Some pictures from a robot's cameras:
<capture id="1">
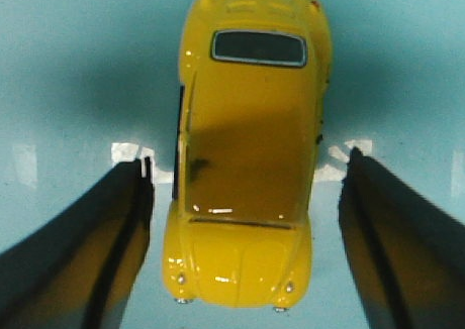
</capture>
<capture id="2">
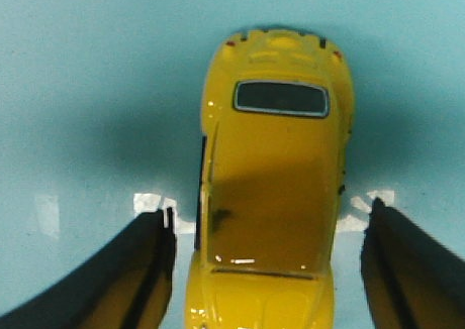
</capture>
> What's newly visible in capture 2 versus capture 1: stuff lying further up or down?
Up.
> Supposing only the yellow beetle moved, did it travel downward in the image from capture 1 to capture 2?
Yes.
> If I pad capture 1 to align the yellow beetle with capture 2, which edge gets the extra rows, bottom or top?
Top.
